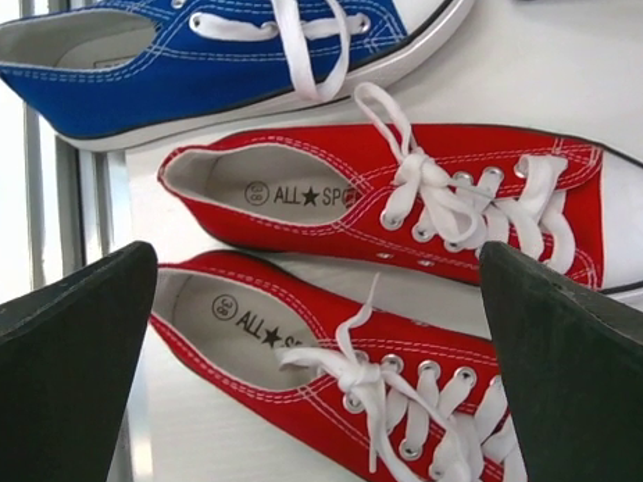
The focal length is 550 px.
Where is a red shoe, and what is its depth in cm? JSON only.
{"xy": [238, 320], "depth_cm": 27.4}
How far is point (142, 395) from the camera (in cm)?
28.9
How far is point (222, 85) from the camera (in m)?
0.276
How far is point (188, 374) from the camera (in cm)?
28.9
